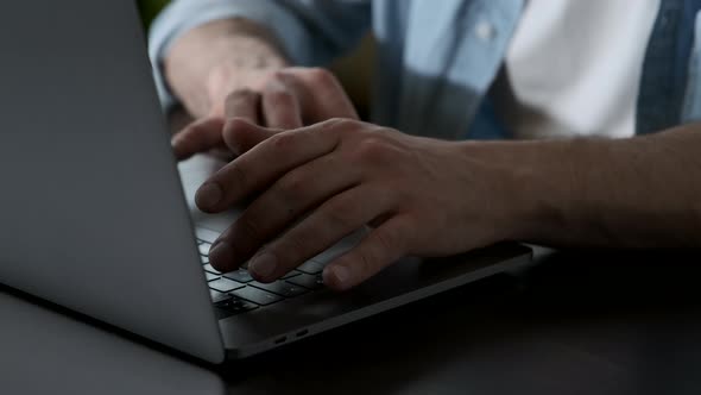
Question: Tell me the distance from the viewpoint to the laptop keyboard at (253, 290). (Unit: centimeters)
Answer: It's roughly 65.7 cm from the lens.

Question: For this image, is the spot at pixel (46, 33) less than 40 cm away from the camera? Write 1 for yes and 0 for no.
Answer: 0

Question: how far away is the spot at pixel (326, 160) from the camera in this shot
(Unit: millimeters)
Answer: About 713 mm.

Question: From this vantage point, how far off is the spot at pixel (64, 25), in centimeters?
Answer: About 52.4 cm.

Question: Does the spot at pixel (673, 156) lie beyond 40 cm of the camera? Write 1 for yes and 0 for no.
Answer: 1

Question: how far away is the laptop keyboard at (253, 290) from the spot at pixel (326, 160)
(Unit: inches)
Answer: approx 3.9 in

